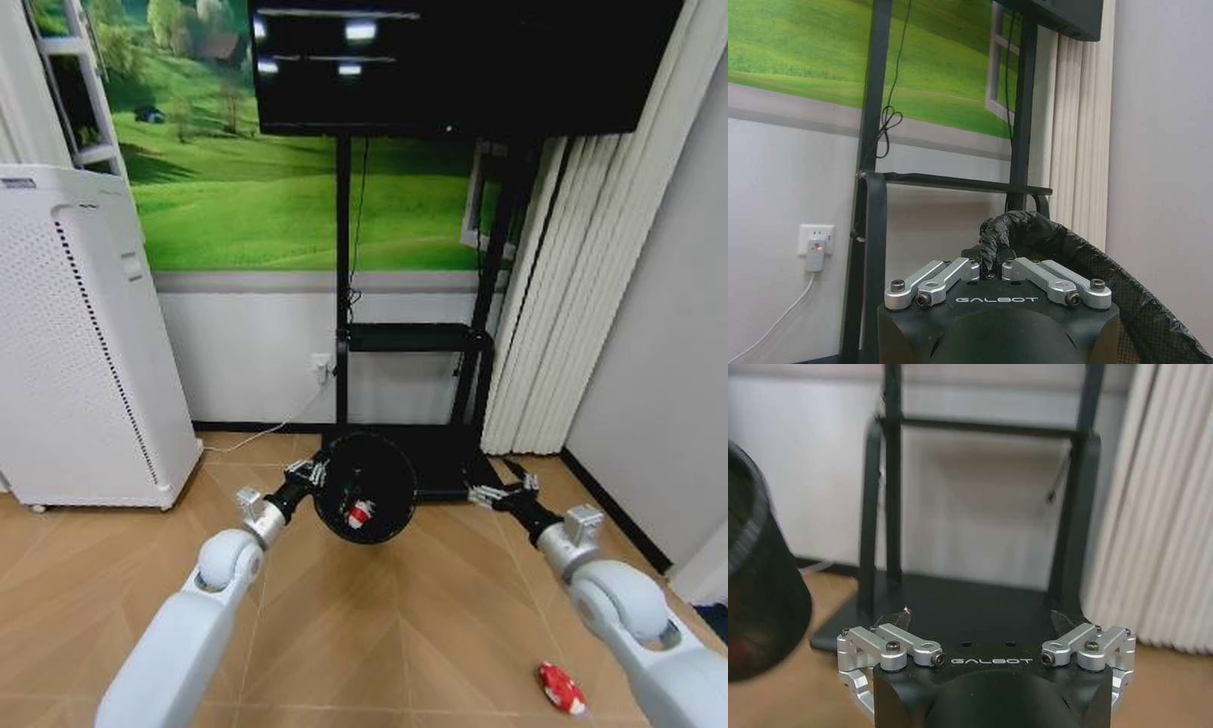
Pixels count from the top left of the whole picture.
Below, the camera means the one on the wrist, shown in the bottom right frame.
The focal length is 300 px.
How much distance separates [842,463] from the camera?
3.366 feet

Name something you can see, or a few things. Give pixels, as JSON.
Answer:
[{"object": "bin", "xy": [761, 591]}]

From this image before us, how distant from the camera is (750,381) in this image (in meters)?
0.991

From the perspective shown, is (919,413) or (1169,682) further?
(919,413)

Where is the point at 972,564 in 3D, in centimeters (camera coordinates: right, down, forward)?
(2.5, 5.8, 105.8)

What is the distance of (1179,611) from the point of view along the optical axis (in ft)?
2.696

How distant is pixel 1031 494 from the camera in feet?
3.098

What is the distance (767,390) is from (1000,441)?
31.64 inches

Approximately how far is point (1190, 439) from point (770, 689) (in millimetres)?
1130

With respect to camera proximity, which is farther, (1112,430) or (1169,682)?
(1112,430)

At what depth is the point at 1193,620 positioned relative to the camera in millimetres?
817

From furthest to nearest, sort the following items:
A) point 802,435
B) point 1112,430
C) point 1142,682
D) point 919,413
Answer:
point 802,435 > point 919,413 > point 1112,430 > point 1142,682

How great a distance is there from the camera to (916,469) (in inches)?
38.93

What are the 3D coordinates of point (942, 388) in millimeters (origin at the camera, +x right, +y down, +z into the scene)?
(-71, -485, 893)

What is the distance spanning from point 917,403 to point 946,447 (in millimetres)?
161

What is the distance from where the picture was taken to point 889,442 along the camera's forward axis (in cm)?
83.2

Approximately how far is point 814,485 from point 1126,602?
1.105m

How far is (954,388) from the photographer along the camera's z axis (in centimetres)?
88.7
